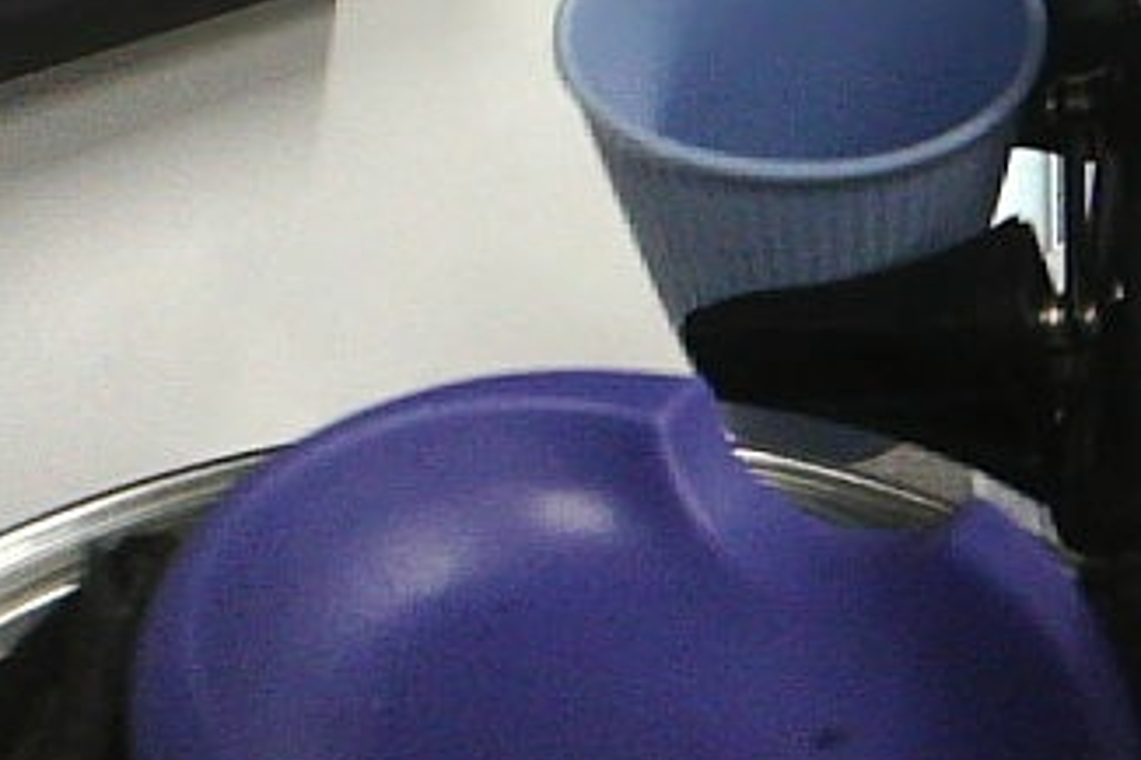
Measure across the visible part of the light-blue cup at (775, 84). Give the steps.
Real span: about 8.6 cm
Opposite edges: (593, 132), (1040, 16)
Span in the image = sqrt((1040 - 593)^2 + (132 - 16)^2) = 462 px
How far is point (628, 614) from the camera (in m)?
0.11
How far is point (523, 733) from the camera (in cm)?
10.2
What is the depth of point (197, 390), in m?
0.55
